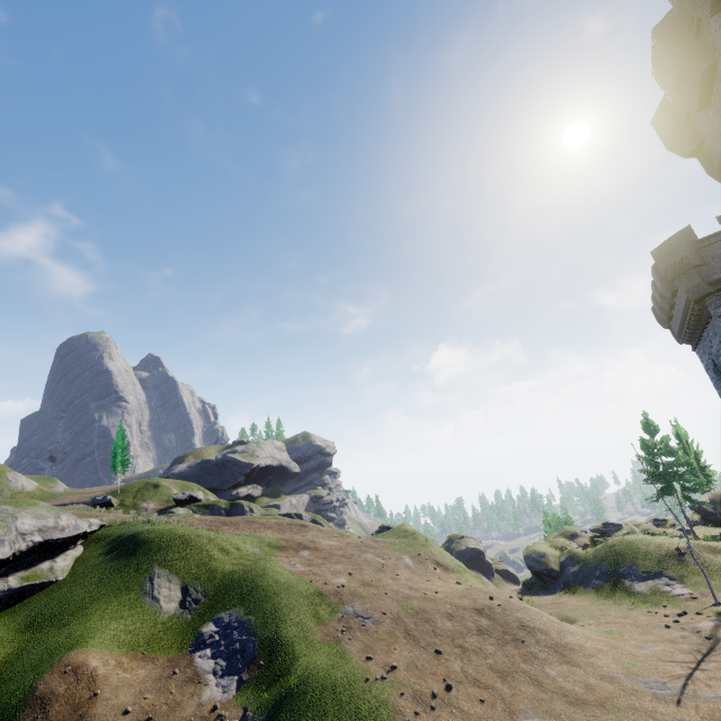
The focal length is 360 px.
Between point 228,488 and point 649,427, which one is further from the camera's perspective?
point 228,488

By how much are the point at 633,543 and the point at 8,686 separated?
124 ft

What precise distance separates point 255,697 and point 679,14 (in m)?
25.9

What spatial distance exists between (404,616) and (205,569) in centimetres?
1446

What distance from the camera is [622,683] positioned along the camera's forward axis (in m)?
13.6

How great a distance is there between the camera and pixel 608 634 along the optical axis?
1888 cm

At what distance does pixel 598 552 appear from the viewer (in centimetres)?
2912

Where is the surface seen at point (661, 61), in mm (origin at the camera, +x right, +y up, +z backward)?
(7210, 7156, -8625)

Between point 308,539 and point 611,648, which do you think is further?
point 308,539

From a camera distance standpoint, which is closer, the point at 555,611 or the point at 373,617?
the point at 373,617

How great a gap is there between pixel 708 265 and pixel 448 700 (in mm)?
21518

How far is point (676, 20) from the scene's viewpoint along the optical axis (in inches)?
323

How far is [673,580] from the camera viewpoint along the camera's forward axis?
74.2 feet

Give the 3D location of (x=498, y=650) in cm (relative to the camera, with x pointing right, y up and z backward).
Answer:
(601, -1264, -1570)

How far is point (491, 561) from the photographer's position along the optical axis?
162 ft

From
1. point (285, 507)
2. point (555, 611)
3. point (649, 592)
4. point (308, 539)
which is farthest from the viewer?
point (285, 507)

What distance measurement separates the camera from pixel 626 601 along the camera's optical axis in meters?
23.4

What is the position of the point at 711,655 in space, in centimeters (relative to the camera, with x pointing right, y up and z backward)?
(1448, -1216, -1488)

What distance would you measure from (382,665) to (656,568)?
819 inches

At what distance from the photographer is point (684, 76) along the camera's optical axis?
322 inches

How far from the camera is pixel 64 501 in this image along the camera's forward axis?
49.8 meters

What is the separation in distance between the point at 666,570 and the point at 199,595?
30.2 metres

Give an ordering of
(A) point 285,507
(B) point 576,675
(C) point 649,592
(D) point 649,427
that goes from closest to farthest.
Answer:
1. (B) point 576,675
2. (C) point 649,592
3. (D) point 649,427
4. (A) point 285,507
